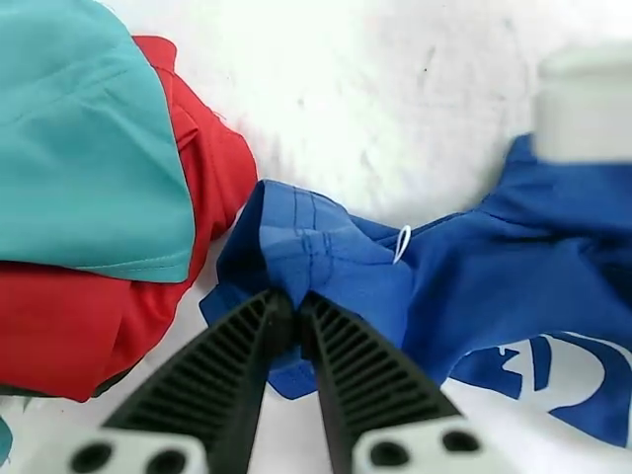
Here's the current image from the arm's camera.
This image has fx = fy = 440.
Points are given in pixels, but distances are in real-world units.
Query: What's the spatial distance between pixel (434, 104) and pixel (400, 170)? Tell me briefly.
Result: Between pixel (434, 104) and pixel (400, 170), the distance is 0.039 m.
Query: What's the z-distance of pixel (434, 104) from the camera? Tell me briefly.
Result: The depth of pixel (434, 104) is 0.243 m.
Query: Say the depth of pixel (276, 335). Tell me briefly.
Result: Pixel (276, 335) appears at a camera distance of 0.124 m.
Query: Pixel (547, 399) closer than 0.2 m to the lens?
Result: No.
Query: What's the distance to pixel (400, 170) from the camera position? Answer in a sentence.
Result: In this image, the depth of pixel (400, 170) is roughly 0.247 m.
